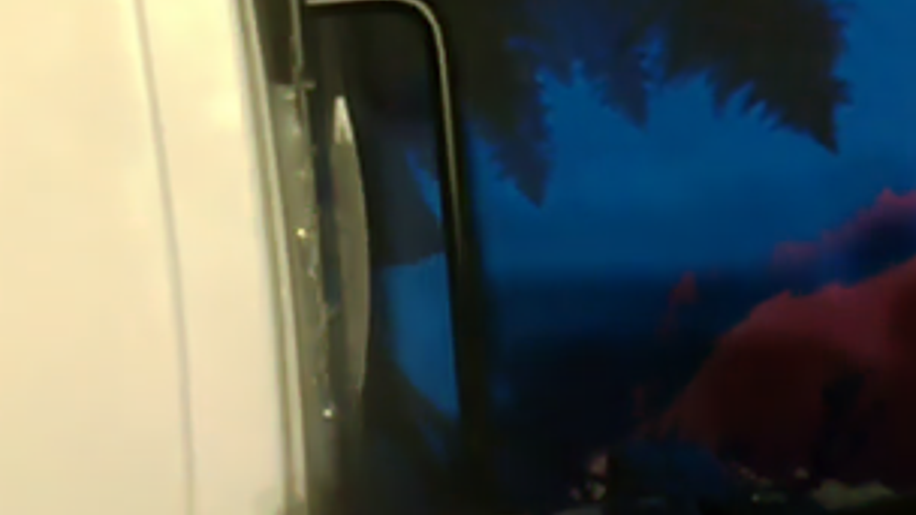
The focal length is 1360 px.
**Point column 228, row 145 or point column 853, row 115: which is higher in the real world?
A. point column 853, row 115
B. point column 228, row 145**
B.

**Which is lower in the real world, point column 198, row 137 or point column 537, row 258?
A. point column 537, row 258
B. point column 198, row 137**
A.

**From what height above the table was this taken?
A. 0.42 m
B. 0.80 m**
A.

